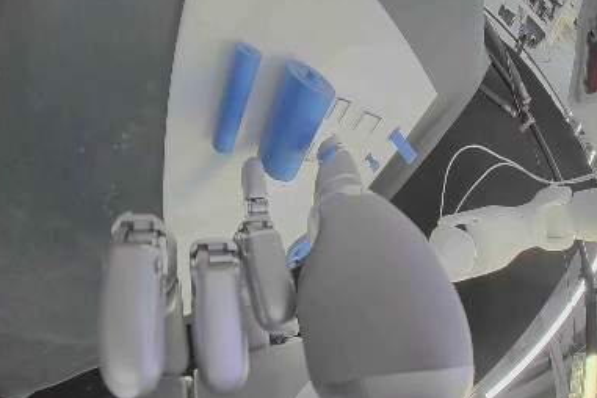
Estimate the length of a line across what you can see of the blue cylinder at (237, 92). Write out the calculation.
Actual span ≈ 5.0 cm
Edge pixels: (223, 153), (249, 46)
Span in pixels = √((249 − 223)² + (153 − 46)²) = 110 px
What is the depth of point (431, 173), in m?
0.664
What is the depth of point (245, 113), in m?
0.124
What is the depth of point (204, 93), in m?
0.098
